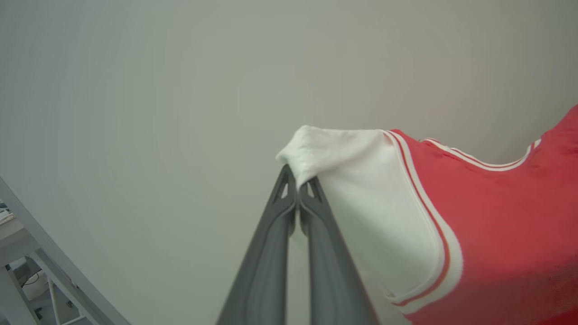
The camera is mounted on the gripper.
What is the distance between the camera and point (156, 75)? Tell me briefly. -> About 26.9 centimetres from the camera.
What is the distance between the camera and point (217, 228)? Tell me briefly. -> About 33.0 centimetres from the camera.
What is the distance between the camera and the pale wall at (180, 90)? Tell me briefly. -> About 27.5 centimetres from the camera.
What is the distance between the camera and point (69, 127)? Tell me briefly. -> About 28.9 centimetres from the camera.
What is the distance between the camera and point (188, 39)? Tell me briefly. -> About 25.9 centimetres from the camera.
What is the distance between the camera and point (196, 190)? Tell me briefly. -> About 31.3 centimetres from the camera.
